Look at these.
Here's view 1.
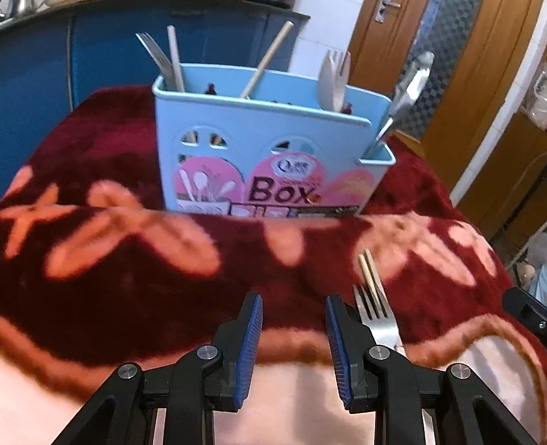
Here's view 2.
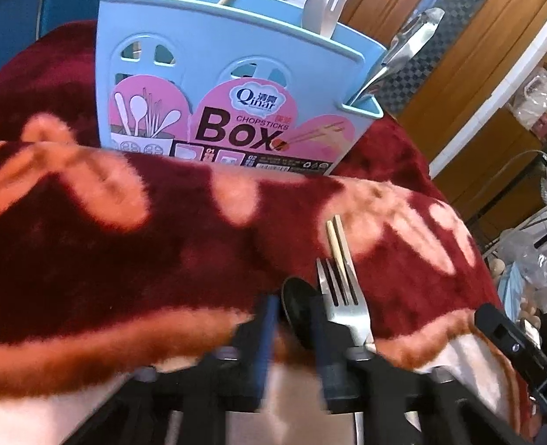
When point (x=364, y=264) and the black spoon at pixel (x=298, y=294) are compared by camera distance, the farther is point (x=364, y=264).
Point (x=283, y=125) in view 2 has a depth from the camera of 158 mm.
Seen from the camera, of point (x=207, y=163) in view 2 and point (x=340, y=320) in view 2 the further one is point (x=207, y=163) in view 2.
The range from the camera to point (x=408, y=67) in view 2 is 1092 mm.
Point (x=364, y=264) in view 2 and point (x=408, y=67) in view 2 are 1387 mm apart.
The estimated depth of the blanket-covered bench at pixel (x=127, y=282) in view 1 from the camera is 155 mm.
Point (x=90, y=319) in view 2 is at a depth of 90 mm.
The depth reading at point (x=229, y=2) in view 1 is 664 mm.
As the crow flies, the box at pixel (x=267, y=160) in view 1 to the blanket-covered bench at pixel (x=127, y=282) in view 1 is 125 mm.
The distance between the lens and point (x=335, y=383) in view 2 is 67 mm.
